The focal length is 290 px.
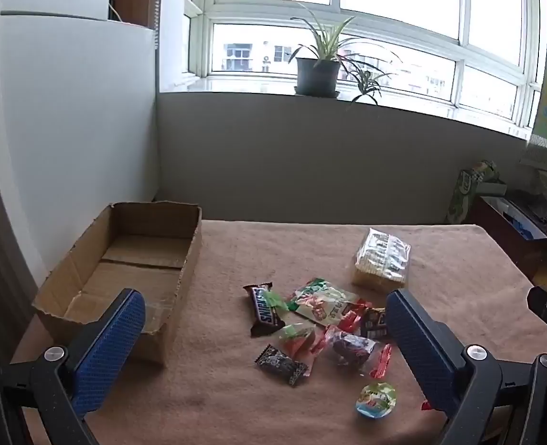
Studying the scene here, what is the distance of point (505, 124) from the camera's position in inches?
56.15

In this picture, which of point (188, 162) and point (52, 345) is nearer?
point (52, 345)

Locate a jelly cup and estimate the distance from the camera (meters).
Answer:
[375,400], 0.237 meters

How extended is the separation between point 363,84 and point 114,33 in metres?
0.601

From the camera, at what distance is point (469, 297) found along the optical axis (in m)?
0.382

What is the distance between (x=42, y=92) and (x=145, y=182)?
1.646 feet

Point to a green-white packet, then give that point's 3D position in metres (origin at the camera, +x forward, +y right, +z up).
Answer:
(321, 299), at (0.369, 0.063, -0.100)

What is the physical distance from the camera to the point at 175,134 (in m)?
0.845

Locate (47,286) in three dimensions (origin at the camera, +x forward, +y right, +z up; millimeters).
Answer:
(266, -265, -80)

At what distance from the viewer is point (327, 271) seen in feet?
1.429

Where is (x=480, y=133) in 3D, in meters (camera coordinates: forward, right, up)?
(0.888, 0.799, 0.326)

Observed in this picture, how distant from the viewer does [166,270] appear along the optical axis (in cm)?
40.0

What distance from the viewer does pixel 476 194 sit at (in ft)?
2.914

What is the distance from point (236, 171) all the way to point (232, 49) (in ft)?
2.922

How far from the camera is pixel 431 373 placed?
0.072 metres

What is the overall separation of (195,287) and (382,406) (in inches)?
10.87

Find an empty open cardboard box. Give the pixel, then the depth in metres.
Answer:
(137, 257), 0.415 metres

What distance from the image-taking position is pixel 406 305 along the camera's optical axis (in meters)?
0.094

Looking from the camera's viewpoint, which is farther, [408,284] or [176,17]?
[176,17]

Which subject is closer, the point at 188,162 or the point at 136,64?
the point at 136,64
